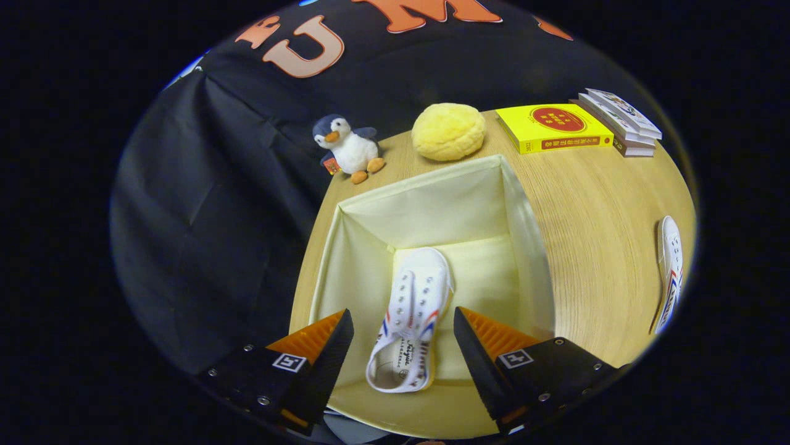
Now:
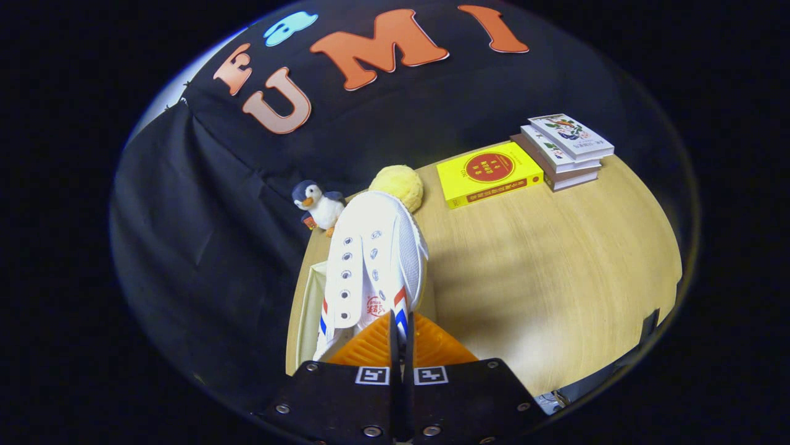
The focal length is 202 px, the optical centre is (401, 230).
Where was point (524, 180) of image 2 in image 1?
[598, 138]
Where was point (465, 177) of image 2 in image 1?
[535, 123]
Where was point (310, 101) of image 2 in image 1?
[343, 42]
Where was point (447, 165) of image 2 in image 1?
[509, 111]
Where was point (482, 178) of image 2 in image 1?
[555, 127]
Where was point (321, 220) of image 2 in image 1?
[347, 161]
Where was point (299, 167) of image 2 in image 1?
[321, 112]
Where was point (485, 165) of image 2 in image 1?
[554, 116]
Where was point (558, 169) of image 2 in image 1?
[626, 136]
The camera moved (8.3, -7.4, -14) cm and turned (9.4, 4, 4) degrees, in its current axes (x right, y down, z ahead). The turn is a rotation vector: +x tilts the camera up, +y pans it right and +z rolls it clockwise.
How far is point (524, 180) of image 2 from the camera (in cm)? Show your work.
In image 1: (598, 138)
Lens distortion: too large to triangulate
Estimated depth ≈ 43.6 cm
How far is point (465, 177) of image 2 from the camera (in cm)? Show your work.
In image 1: (535, 123)
Lens distortion: too large to triangulate
Estimated depth ≈ 52.2 cm
